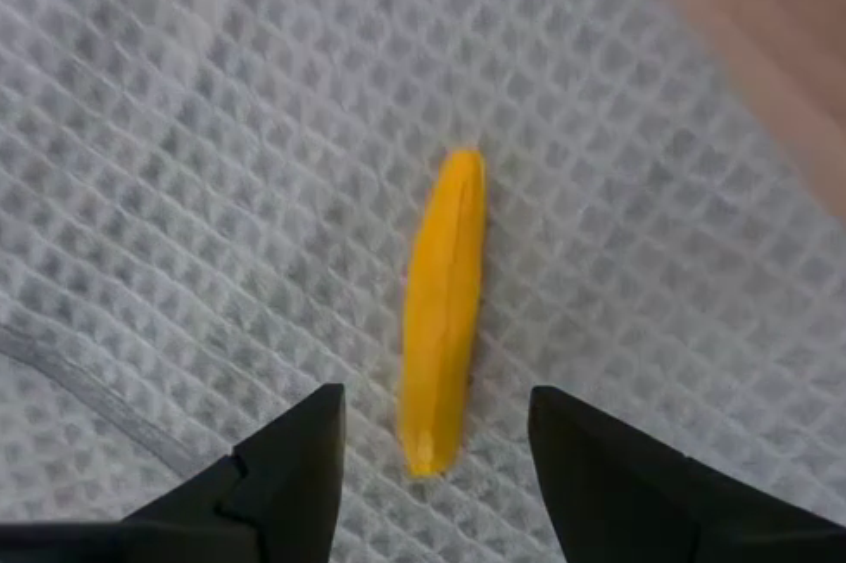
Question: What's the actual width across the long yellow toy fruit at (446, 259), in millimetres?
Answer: 14 mm

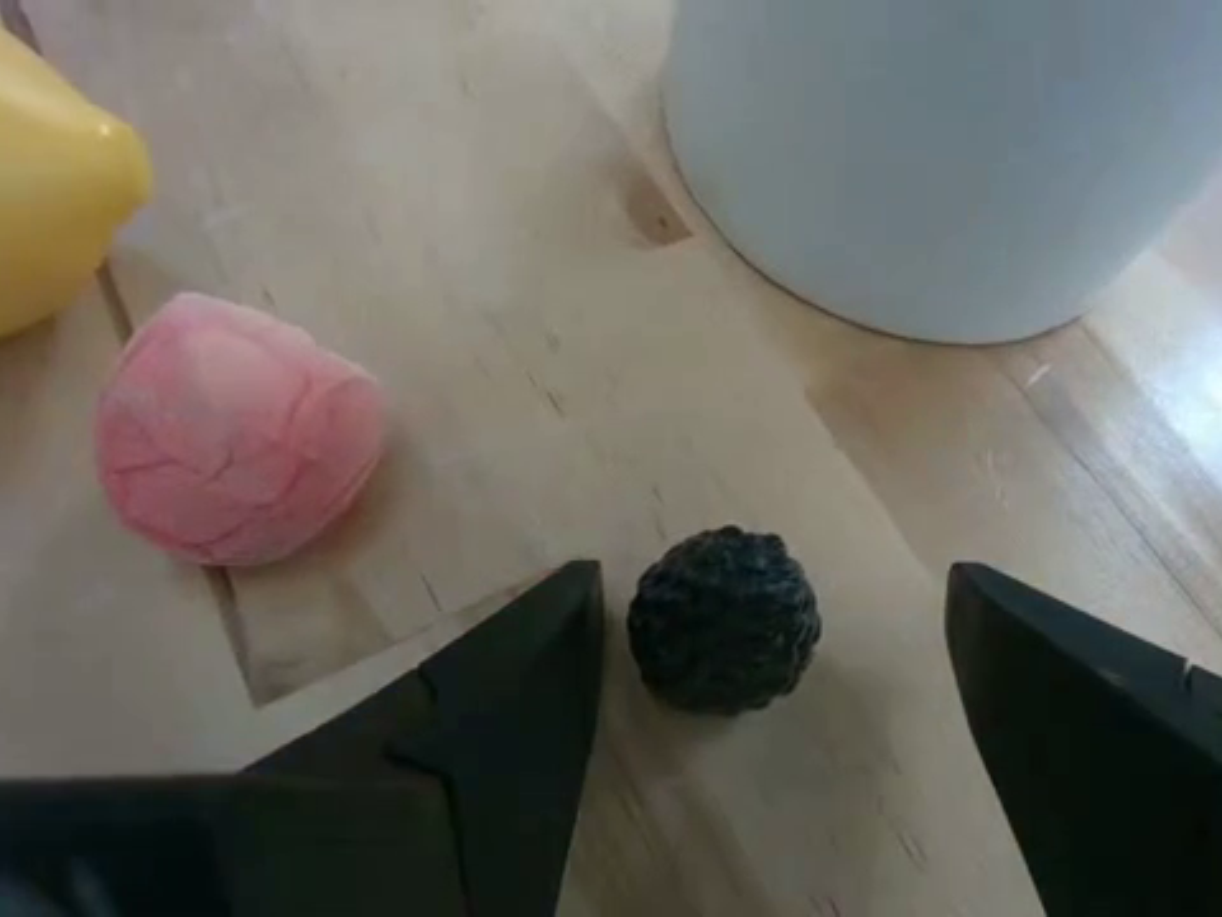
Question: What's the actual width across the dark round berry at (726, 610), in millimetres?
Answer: 23 mm

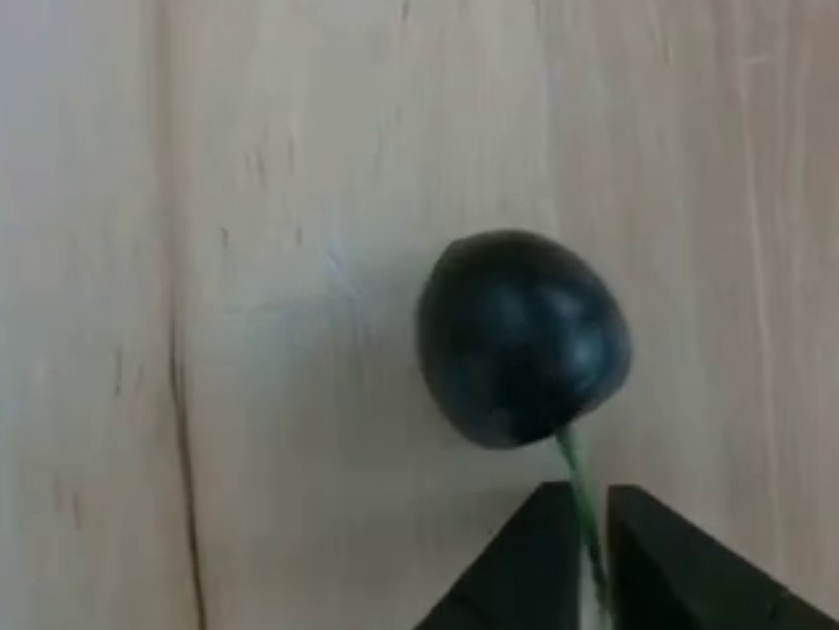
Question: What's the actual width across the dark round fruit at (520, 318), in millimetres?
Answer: 24 mm

